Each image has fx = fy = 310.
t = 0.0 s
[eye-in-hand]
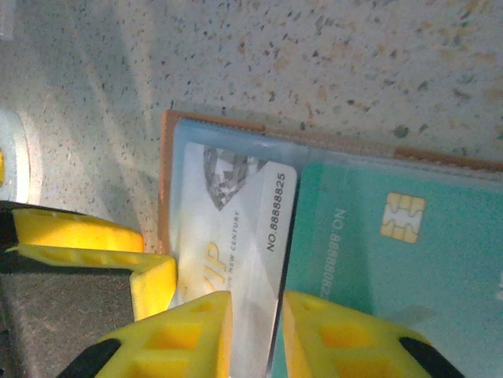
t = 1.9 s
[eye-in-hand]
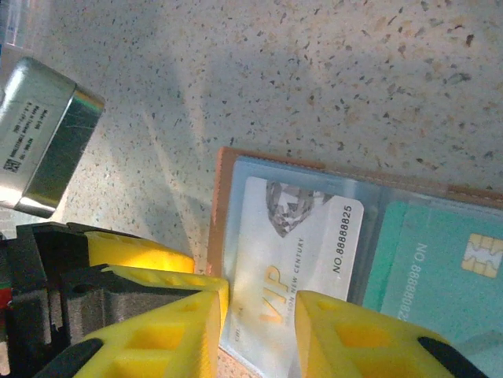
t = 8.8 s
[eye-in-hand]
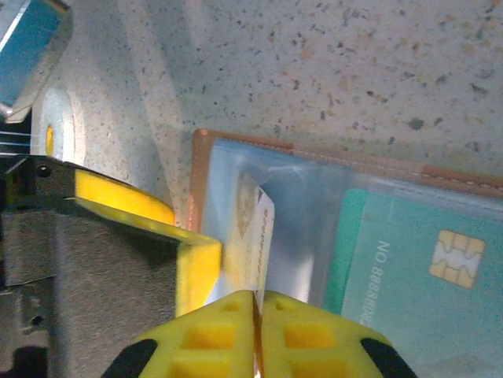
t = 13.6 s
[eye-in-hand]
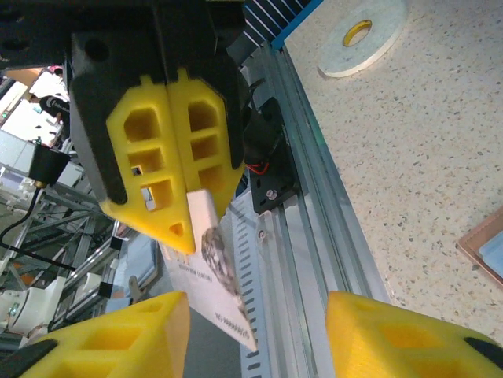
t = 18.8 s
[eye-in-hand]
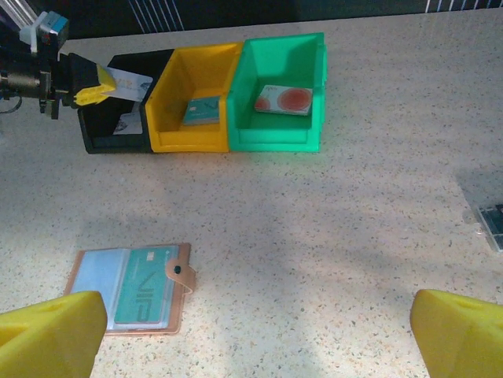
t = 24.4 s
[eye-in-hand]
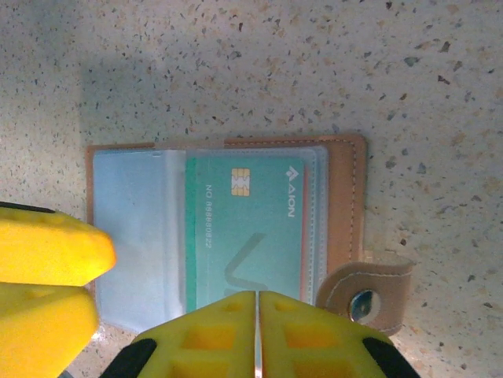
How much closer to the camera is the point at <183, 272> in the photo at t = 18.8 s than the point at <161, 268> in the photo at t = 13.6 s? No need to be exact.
195 millimetres

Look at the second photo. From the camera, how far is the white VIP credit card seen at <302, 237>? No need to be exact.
~126 millimetres

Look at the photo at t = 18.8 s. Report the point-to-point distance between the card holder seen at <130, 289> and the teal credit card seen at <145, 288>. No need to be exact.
~20 millimetres

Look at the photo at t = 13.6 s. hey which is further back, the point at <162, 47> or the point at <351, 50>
the point at <351, 50>

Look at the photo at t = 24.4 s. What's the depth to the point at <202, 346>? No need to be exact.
~72 millimetres

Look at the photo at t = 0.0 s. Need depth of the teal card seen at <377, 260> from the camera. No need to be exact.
~80 millimetres

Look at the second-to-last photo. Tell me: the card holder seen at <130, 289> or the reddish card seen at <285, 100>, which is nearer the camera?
the card holder

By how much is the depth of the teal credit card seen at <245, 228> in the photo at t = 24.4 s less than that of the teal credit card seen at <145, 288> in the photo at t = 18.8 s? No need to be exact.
228 millimetres

